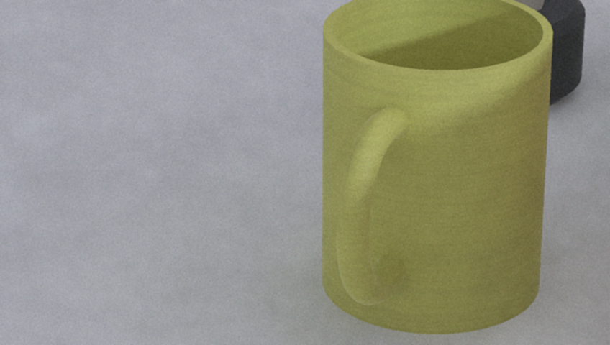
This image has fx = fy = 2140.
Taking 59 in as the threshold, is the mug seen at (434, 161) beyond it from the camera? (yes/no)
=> no
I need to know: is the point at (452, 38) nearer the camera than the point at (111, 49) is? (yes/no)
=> yes
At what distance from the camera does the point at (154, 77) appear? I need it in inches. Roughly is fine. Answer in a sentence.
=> I'd estimate 34 in.
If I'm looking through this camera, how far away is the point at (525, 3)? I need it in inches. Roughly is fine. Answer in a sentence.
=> The camera is 33 in from the point at (525, 3).
